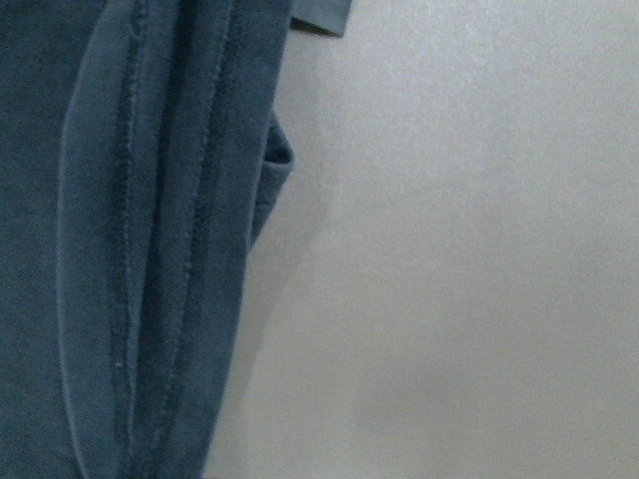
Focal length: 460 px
(1) The stacked hems at pixel column 150, row 248: more than 30cm from the lens or not?
Solution: no
(2) Point column 262, row 393: less than 30cm from camera?
Solution: yes
(3) Depth reading at point column 86, row 423 in centimeters? Digits only.
Solution: 16.3
(4) Depth to point column 82, row 84, please. Give it in centimeters. Digits only.
Solution: 15.7
(5) Can you tell how far point column 12, row 316 is from the camera in centimeters? Digits only.
Solution: 16.3
(6) Distance of point column 40, row 423 from the lens in centimeters? Digits only.
Solution: 16.3
